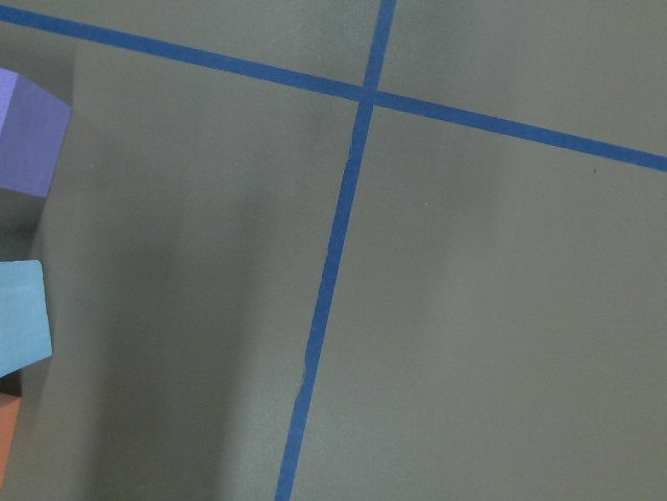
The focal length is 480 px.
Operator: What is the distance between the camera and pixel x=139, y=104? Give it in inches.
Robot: 12.4 in.
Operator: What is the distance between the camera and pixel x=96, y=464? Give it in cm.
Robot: 31.2 cm.
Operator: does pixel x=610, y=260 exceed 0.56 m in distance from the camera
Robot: No.
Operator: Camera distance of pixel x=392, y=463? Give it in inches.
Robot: 12.8 in.
